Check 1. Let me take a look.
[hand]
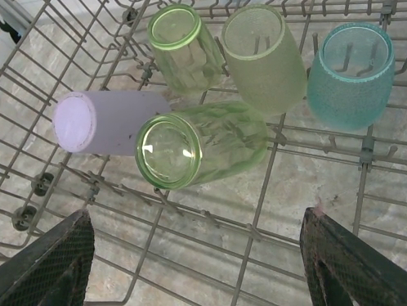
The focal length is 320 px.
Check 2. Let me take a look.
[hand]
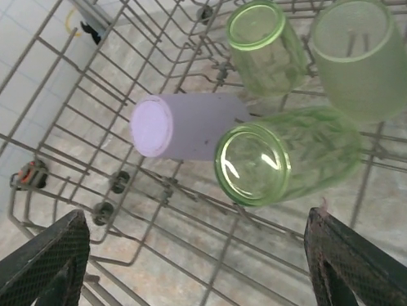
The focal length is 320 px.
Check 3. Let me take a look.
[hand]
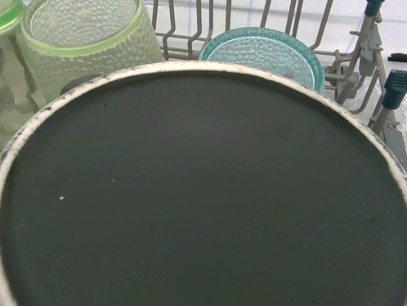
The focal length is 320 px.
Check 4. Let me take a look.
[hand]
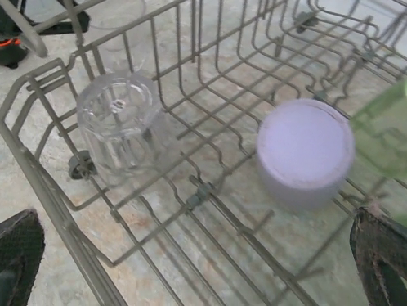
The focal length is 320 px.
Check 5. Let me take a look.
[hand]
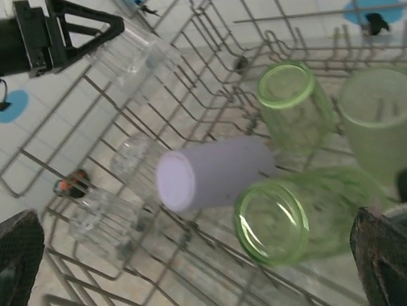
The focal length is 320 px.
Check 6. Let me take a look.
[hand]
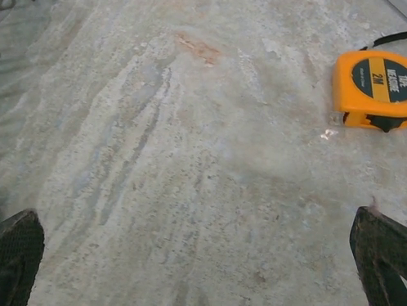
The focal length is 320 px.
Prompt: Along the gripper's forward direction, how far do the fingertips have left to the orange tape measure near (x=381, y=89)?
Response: Around 12 cm.

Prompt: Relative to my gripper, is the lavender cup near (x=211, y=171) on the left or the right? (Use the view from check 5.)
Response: Right.

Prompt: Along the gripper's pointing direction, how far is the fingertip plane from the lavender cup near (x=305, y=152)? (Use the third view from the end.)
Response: Around 10 cm.

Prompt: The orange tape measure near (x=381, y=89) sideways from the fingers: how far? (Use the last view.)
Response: 12 cm to the right.

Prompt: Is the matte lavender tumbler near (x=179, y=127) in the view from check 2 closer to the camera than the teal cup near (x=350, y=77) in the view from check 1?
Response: No.

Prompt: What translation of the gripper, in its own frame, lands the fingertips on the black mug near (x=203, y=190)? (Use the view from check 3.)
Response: 0 cm to the right, then 2 cm up, then 1 cm back.

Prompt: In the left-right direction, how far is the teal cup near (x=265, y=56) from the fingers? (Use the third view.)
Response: 3 cm to the right.

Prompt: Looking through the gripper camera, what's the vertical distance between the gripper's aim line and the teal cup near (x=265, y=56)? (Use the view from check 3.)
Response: 3 cm up.

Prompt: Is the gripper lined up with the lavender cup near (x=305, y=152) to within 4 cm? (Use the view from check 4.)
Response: No.

